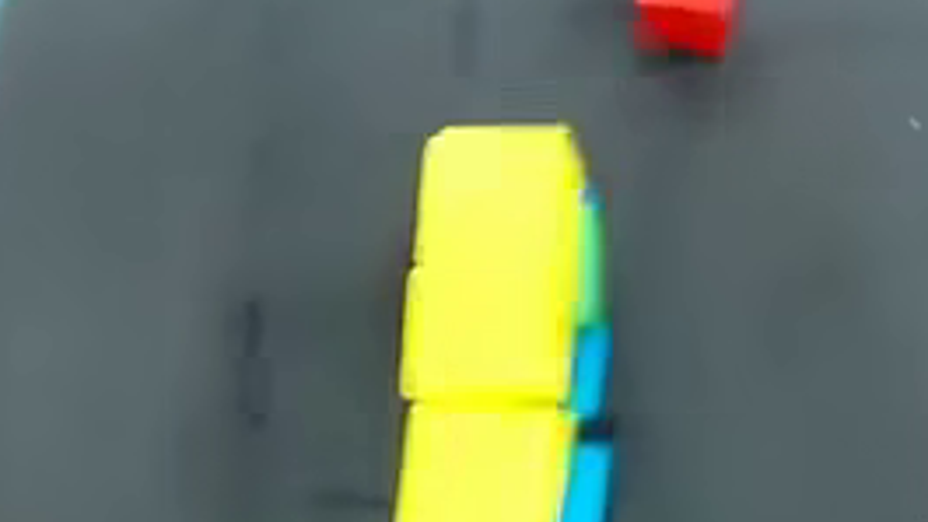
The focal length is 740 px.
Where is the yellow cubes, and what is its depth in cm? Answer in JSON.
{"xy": [495, 268], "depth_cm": 15.6}
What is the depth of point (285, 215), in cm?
27.7
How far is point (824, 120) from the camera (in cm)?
21.5
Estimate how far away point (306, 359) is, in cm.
26.9
